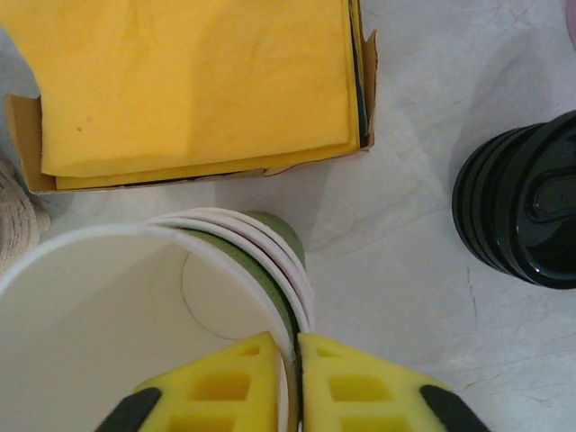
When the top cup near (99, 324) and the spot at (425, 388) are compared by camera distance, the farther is the top cup near (99, 324).
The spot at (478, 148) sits two hundred twenty-six millimetres from the camera.
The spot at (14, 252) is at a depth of two hundred twenty-four millimetres.
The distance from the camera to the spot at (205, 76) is two hundred twelve millimetres.
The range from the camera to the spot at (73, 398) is one hundred thirteen millimetres.
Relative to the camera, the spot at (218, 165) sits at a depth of two hundred eleven millimetres.
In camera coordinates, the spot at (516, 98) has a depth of two hundred twenty-five millimetres.
